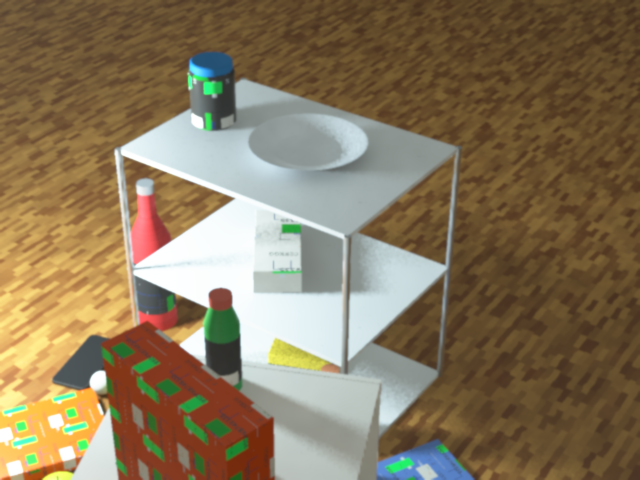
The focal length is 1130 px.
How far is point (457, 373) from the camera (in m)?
2.015
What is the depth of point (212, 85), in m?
1.750
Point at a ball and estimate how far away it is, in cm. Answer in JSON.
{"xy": [99, 383], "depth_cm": 193.7}
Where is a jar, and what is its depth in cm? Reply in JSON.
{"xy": [212, 91], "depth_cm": 175.5}
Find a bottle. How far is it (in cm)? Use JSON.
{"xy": [223, 337], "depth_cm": 136.8}
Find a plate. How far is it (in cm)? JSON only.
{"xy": [308, 141], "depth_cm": 176.4}
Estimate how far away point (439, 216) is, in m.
2.460
